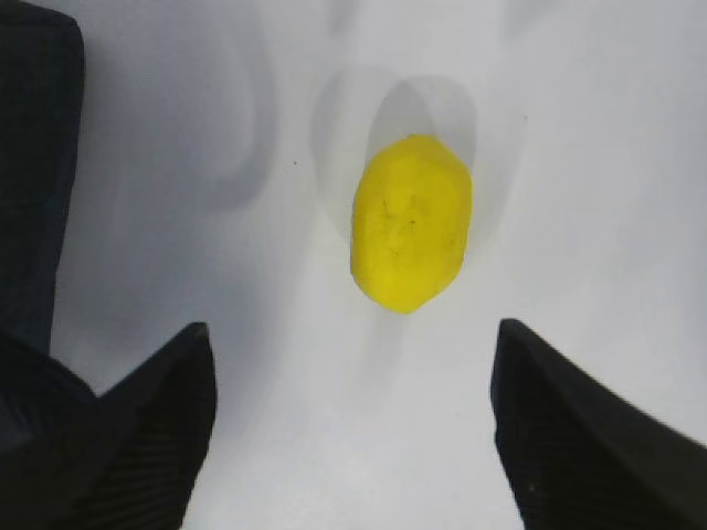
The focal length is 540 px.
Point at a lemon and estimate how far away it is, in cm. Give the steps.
Pixel: (412, 221)
Endpoints: (398, 311), (422, 135)
Size in the image = sqrt((422 - 398)^2 + (311 - 135)^2) = 178 px
Physical size ≈ 6.8 cm
Distance from the camera = focal length * physical size / size in the image = 540 * 6.8 / 178 = 20.6 cm
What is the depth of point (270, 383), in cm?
25.6
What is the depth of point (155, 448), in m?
0.086
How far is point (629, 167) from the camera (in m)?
0.232
